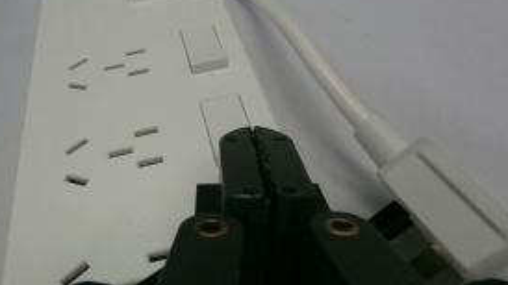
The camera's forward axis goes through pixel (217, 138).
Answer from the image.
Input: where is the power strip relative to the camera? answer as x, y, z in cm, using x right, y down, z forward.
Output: [-2.5, -1.8, 14.3]
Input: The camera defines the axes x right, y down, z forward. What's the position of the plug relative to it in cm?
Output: [5.9, 2.2, 8.9]
